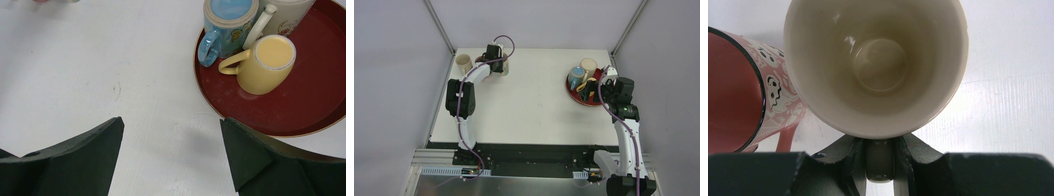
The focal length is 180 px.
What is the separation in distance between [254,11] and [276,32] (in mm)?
90

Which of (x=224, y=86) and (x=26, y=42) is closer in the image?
(x=224, y=86)

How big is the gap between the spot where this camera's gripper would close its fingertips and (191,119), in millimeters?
220

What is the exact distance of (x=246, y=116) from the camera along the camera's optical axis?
33.6cm

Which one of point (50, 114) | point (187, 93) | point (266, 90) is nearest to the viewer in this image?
point (266, 90)

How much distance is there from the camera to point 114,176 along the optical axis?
0.374 metres

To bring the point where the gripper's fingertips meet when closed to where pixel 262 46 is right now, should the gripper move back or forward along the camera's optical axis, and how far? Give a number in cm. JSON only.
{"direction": "forward", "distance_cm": 10.6}

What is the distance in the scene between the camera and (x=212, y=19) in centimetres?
27.2

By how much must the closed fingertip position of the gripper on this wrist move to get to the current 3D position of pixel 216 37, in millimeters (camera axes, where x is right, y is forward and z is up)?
(77, 137, 117)

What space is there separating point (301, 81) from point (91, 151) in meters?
0.381

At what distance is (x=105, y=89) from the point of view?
0.425m

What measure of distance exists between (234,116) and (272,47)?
143mm

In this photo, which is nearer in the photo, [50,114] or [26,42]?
[50,114]

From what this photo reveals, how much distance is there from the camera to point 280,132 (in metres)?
0.317

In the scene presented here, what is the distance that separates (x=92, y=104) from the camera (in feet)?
1.395

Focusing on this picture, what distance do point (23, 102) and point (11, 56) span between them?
0.545 ft

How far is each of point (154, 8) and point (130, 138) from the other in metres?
0.326

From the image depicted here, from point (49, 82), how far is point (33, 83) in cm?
5.6

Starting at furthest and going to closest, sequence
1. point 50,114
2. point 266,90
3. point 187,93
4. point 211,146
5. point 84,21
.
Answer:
point 84,21
point 50,114
point 187,93
point 211,146
point 266,90

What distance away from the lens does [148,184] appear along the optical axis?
35.5 centimetres

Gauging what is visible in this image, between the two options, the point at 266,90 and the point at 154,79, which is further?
the point at 154,79

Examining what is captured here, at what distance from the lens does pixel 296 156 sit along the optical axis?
6.5 centimetres

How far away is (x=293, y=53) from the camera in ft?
0.801

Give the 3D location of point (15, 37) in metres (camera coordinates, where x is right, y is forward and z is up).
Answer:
(-0.478, 0.538, 0.184)

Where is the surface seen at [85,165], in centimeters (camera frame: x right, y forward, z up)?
(-4.2, 8.6, -3.4)

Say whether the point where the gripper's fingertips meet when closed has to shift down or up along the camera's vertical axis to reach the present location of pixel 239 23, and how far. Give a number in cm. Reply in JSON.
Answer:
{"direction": "up", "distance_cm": 13.0}

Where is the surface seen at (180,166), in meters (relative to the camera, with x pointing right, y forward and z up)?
(0.018, 0.348, -0.137)
